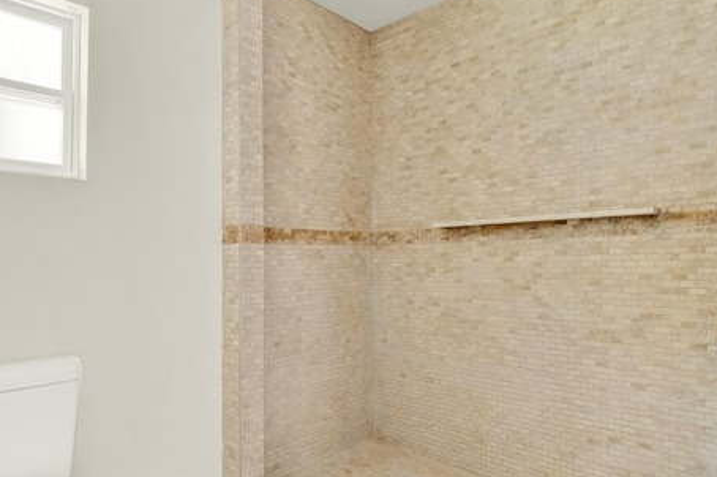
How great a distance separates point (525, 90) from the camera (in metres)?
2.71

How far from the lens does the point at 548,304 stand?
259cm

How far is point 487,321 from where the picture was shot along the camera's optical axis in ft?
9.15

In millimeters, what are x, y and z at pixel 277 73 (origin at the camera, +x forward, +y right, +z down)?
(2763, -472, -939)

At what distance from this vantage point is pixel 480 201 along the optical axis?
2.85 metres

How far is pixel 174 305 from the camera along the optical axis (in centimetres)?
217

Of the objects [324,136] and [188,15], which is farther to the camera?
[324,136]

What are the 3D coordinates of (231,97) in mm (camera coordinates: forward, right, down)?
(2383, -638, -702)

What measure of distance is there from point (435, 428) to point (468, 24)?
2379mm

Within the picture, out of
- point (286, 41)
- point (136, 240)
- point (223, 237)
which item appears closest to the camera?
point (136, 240)

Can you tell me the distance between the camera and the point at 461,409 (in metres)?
2.87

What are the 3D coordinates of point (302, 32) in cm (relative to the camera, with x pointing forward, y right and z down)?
(292, -34, -123)

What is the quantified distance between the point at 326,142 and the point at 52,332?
1.88m

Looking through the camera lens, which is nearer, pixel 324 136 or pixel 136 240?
pixel 136 240

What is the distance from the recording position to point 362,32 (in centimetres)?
334

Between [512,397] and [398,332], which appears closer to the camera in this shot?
[512,397]

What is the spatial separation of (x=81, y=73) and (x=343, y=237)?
1742 mm

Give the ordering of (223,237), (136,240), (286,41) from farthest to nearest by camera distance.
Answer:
(286,41) → (223,237) → (136,240)

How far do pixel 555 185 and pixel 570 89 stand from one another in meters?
0.48

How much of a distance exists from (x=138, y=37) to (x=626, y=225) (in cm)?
235

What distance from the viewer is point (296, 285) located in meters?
2.82

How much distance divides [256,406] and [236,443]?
0.63 ft

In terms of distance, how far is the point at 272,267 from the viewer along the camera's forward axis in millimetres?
2686
